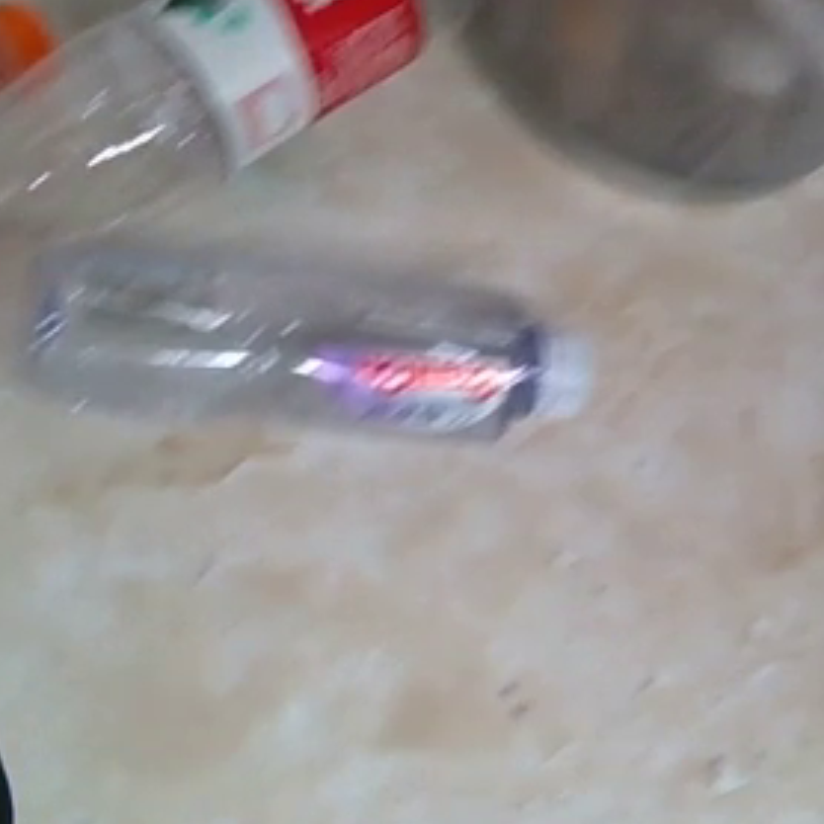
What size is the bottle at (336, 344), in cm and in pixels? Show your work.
True size ≈ 18.8 cm
Opposite edges: (34, 323), (590, 362)
Size in the image = √((590 − 34)² + (362 − 323)²) = 557 px
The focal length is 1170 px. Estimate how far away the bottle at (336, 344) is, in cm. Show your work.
Distance from the camera = focal length × true size ÷ size in the image = 1170 × 18.8 ÷ 557 = 39.5 cm
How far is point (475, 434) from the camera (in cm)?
43.0
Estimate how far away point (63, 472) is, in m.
0.375
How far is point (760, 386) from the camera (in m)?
0.482
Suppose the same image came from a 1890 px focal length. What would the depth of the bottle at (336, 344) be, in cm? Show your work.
Distance from the camera = focal length × true size ÷ size in the image = 1890 × 18.8 ÷ 557 = 63.8 cm
